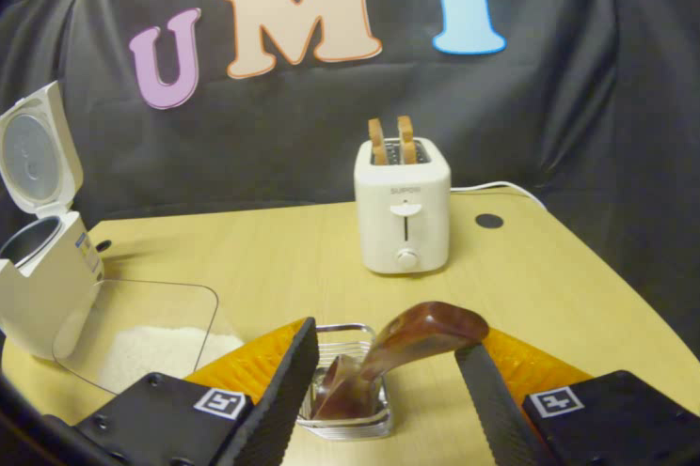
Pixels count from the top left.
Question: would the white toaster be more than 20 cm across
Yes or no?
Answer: No.

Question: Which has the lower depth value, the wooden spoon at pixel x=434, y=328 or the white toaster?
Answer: wooden spoon

